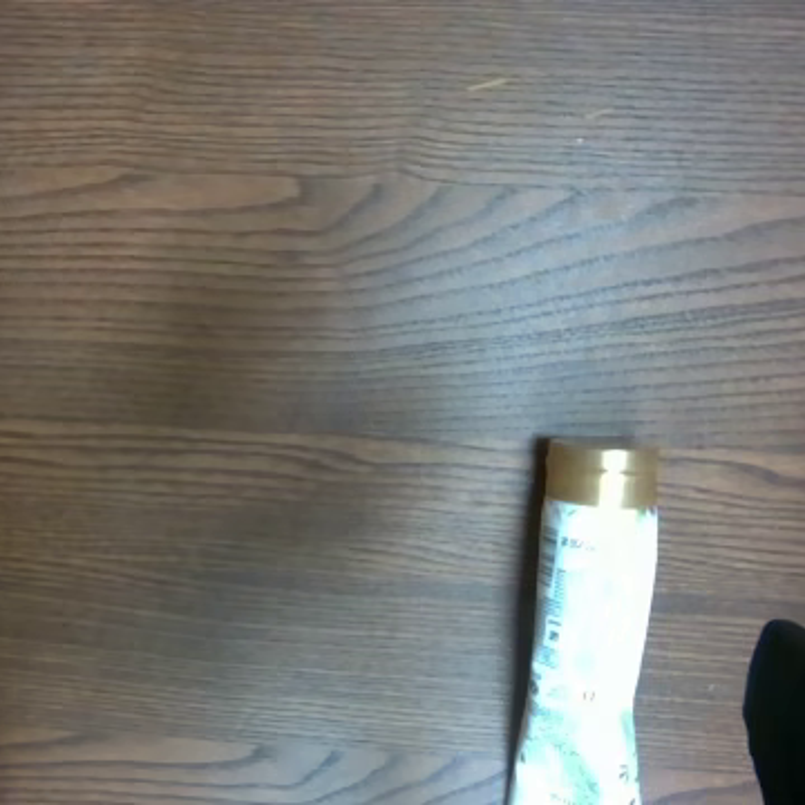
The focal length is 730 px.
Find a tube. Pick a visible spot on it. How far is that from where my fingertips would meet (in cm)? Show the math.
Where the fingertips would meet: at (345, 661), depth ≈ 9.5 cm
Tube: at (575, 768), depth ≈ 32.8 cm
Forward = object depth - fingertip depth = 32.8 - 9.5 = 23.3 cm
Right of the fingertips ≈ 10.2 cm
Down from the fingertips ≈ 13.2 cm
Distance = sqrt(forward^2 + right^2 + down^2) = sqrt(23.3^2 + 10.2^2 + 13.2^2) = 28.7 cm
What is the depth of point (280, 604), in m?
0.372
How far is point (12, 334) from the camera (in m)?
0.366
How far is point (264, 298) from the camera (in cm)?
36.0
